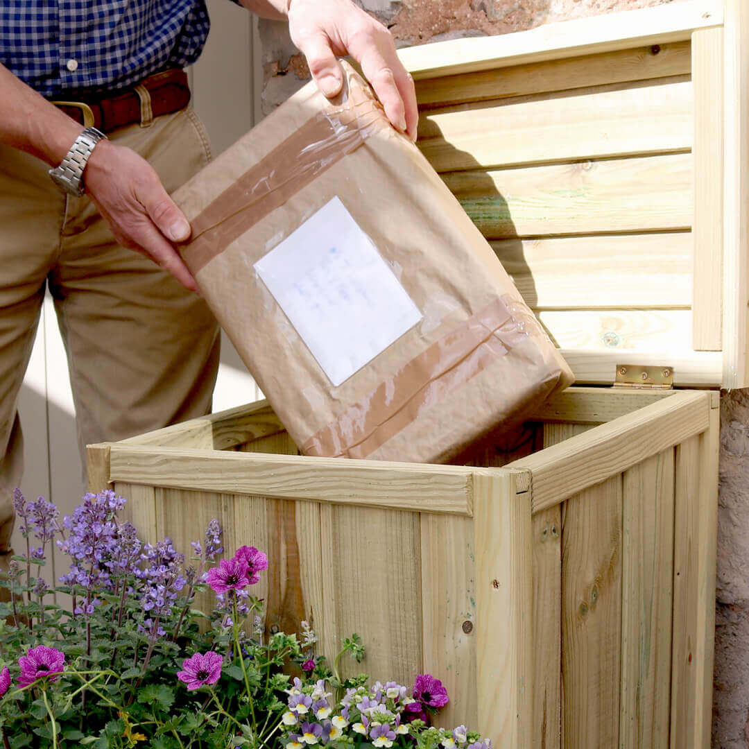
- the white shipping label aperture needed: 0.11 metres
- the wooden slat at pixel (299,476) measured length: 0.31 metres
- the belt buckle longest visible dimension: 0.05 metres
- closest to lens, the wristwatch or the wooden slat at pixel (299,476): the wooden slat
